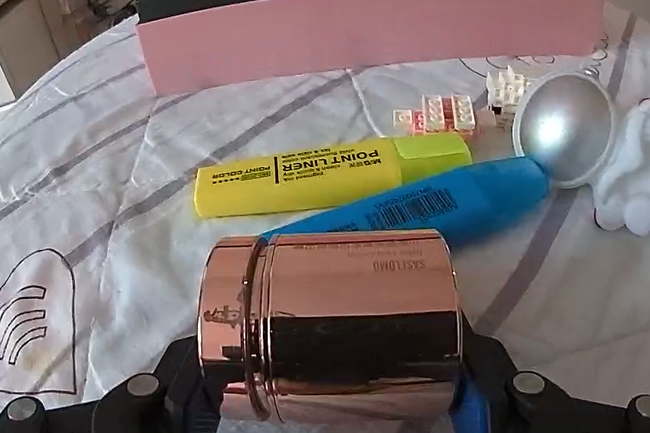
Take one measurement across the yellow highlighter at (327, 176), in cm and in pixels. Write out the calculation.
Physical size ~ 10.2 cm
Edges: (193, 198), (471, 153)
Apparent size = sqrt((471 - 193)**2 + (198 - 153)**2) = 282 px
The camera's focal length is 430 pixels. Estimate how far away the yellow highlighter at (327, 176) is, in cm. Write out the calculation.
Depth = focal length * physical size / apparent size = 430 * 10.2 / 282 = 15.6 cm
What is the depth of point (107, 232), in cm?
14.8
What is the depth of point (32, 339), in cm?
11.3
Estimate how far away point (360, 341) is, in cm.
8.0
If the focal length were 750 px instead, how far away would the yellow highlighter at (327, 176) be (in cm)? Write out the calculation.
Depth = focal length * physical size / apparent size = 750 * 10.2 / 282 = 27.1 cm
